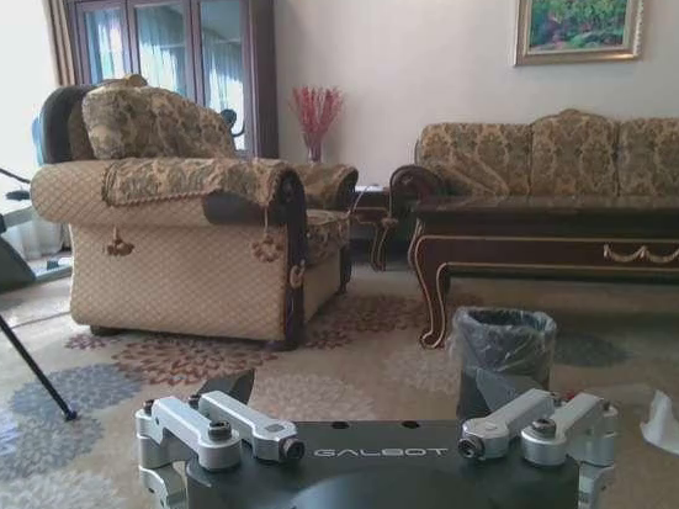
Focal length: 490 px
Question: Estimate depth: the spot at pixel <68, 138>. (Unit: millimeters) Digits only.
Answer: 1718

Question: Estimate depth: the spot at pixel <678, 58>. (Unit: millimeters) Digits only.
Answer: 3174

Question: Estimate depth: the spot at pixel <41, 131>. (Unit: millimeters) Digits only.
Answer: 1626

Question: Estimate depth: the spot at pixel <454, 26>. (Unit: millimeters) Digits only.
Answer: 3457

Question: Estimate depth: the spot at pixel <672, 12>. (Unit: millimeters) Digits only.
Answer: 3145

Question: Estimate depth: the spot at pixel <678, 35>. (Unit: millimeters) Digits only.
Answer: 3156

